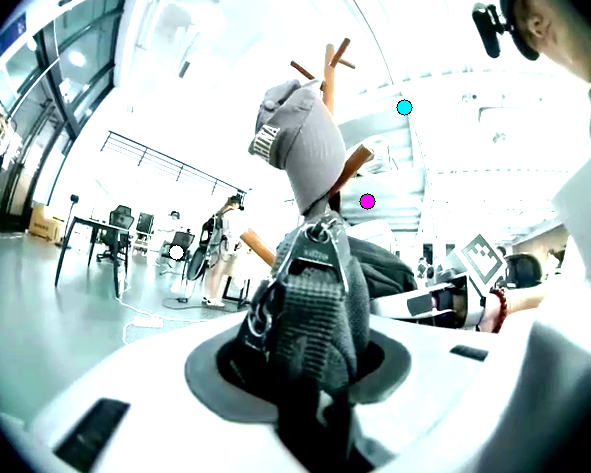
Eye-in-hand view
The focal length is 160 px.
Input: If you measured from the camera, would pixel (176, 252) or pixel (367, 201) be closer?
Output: pixel (367, 201)
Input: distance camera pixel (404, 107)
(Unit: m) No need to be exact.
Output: 0.5
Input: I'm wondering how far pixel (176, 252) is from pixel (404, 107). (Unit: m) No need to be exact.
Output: 3.8
